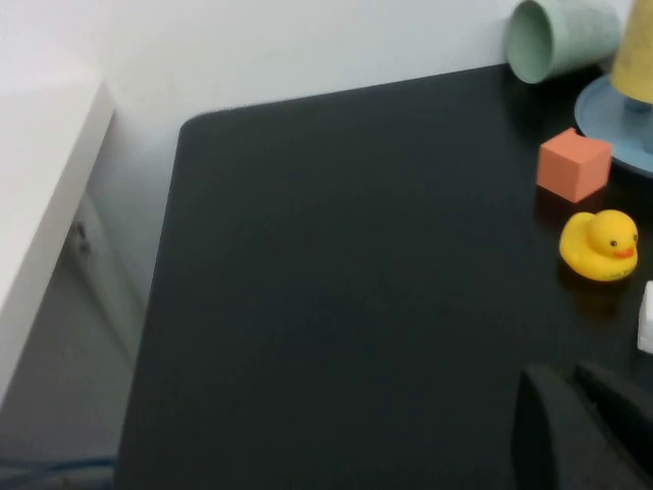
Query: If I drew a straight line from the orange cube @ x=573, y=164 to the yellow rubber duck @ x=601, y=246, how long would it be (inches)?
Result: 3.6
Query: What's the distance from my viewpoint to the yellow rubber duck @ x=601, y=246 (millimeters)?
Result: 418
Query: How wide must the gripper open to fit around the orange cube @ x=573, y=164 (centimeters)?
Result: 6.2
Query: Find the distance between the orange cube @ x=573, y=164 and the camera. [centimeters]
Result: 48.3
